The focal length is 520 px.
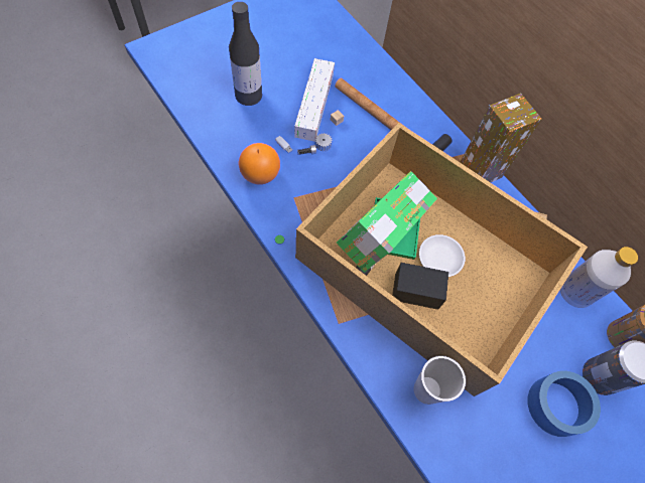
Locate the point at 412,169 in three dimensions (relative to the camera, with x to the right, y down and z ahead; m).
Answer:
(0.182, -0.145, 1.046)

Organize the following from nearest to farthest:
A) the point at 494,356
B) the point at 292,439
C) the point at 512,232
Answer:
1. the point at 494,356
2. the point at 512,232
3. the point at 292,439

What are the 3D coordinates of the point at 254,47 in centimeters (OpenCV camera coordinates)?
(-13.2, -37.6, 100.5)

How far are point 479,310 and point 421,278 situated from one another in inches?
5.26

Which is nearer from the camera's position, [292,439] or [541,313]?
[541,313]

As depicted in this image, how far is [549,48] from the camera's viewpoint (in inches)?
49.10

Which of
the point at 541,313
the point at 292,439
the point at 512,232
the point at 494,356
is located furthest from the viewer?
the point at 292,439

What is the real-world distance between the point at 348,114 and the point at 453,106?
65.6 centimetres

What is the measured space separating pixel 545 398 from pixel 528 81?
861 mm

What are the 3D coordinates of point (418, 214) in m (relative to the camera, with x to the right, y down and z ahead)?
(0.171, -0.047, 0.920)

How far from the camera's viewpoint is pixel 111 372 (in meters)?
1.531

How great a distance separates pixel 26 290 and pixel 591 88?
5.526ft

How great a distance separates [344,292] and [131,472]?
0.915m

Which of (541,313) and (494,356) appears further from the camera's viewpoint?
(494,356)

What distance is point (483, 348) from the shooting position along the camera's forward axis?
92.2 cm

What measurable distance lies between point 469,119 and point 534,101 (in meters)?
0.278

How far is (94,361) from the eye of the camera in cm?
154.1

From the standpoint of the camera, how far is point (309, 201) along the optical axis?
3.393 ft

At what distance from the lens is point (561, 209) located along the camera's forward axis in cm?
148.4

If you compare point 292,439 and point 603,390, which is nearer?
point 603,390

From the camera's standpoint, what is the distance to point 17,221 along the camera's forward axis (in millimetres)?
1724

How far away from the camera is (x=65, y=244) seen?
5.575 ft

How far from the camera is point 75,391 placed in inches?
59.10
